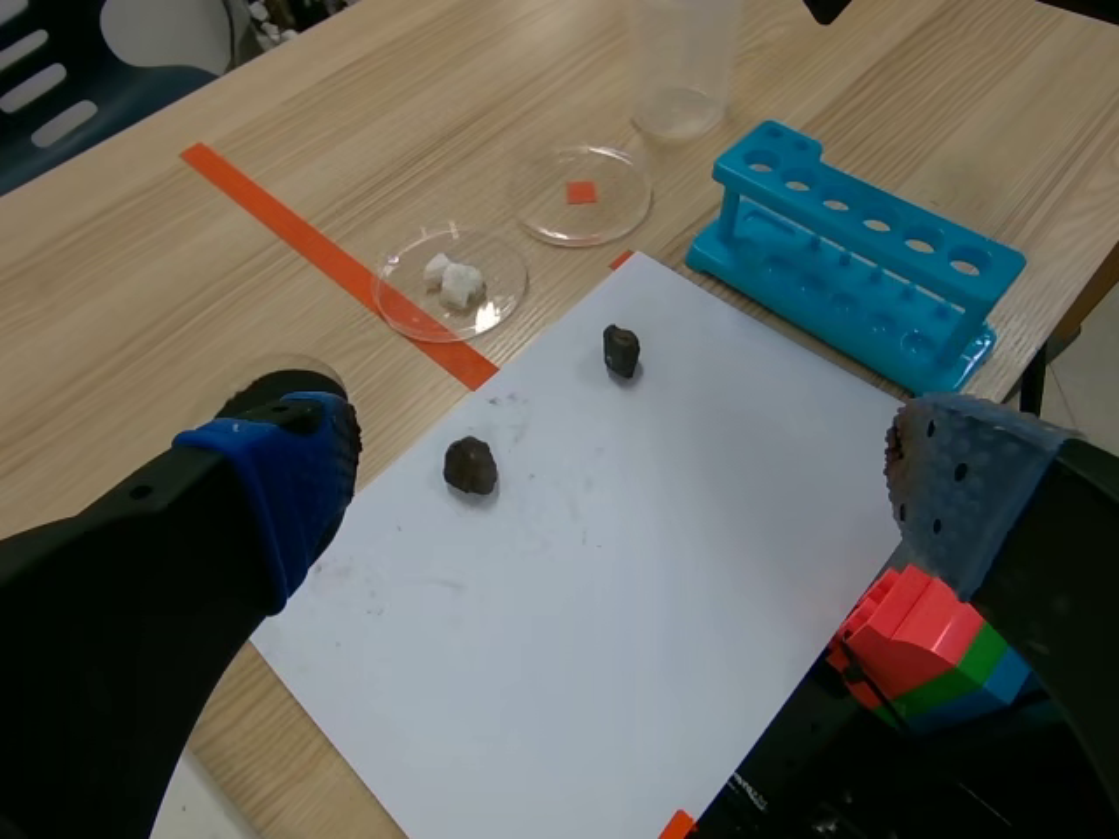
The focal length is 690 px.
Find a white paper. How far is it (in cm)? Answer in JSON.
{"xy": [612, 595], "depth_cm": 30.7}
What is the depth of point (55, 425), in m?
0.375
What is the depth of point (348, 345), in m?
0.394
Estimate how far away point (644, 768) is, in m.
0.269
